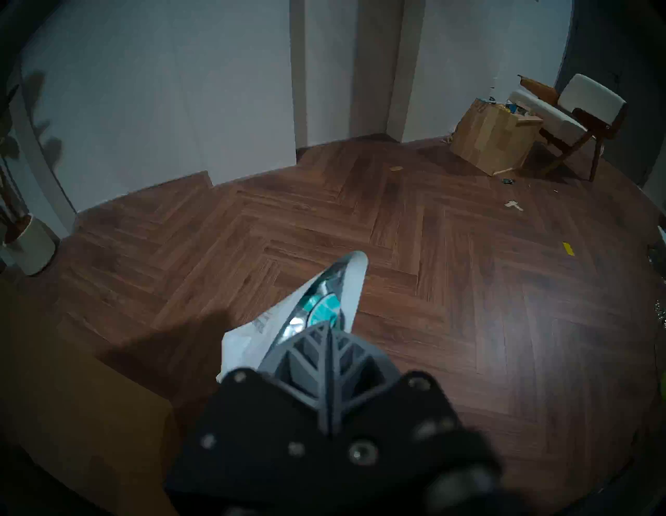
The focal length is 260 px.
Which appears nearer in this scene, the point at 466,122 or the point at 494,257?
the point at 494,257

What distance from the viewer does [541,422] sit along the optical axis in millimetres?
588

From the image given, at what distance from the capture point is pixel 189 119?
119.7cm

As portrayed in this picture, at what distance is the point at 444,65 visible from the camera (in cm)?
144.1

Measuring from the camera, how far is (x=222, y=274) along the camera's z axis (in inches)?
36.32

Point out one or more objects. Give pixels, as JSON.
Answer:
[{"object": "wrapper", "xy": [323, 299]}]

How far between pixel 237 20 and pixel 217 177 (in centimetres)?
73.8

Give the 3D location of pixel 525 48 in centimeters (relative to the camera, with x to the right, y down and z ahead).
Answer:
(192.7, -206.4, 187.1)

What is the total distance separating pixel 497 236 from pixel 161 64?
174.3 cm

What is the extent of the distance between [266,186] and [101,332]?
956 mm

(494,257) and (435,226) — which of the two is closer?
(494,257)

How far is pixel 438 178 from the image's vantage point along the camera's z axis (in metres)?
1.426

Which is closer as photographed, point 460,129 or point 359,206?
point 359,206

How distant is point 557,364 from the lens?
702 millimetres

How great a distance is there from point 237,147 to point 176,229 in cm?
51.3

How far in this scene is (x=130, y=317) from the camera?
78.6cm

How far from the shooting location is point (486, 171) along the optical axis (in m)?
1.509

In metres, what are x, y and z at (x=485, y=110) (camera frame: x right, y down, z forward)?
(0.920, -0.870, 1.336)
